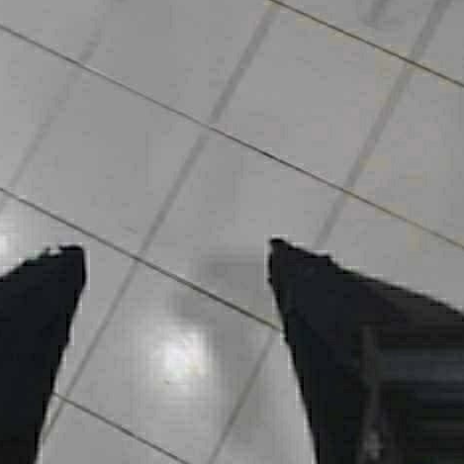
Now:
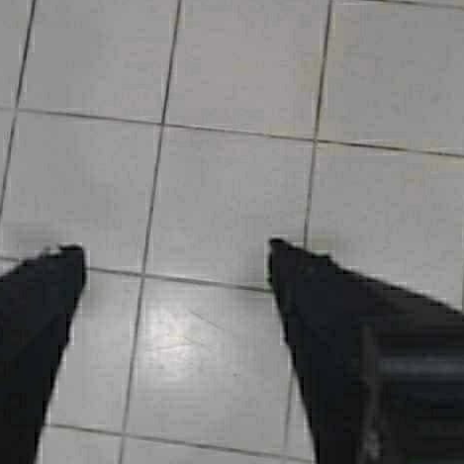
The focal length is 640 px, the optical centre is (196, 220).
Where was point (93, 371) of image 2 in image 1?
[194, 417]
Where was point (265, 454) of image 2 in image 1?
out of view
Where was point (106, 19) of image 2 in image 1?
[316, 84]
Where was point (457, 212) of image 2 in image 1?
out of view
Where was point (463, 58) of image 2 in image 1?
out of view
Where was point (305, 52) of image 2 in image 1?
out of view
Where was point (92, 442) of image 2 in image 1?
out of view
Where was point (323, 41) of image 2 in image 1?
out of view
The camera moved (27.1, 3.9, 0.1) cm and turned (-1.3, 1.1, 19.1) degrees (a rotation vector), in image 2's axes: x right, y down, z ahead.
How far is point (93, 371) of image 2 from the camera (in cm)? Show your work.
Same point in image 1: (194, 417)
Lens distortion: small
Without the rotation = (194, 417) rotated by (1.3, -1.1, -19.1) degrees = (244, 393)
Parallax in x = 244 - 93 = 151 px
Pixels from centre = 244 - 196 = 48 px
Depth = (focal length · move right - pixels from centre · move ahead) / parallax = (640 · 27.1 - 48 · 0.1) / 151 = (17344 - 4.8) / 151 = 17339.2 / 151 = 114.8 cm
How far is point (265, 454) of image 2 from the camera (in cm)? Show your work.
Same point in image 1: out of view, so can't triangulate
Depth by eye ≈ 112.9 cm
